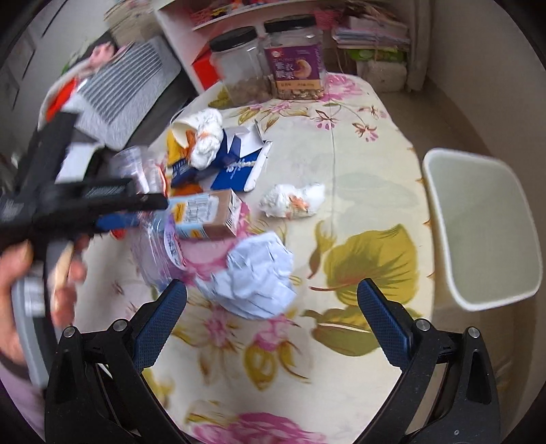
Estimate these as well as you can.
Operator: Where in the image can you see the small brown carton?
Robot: (205,215)
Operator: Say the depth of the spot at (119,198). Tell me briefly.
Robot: That's 13.3 centimetres.
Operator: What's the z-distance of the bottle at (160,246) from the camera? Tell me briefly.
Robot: 20.7 centimetres.
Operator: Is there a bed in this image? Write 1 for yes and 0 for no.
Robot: 0
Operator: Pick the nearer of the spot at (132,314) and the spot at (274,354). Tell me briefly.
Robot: The spot at (274,354) is in front.
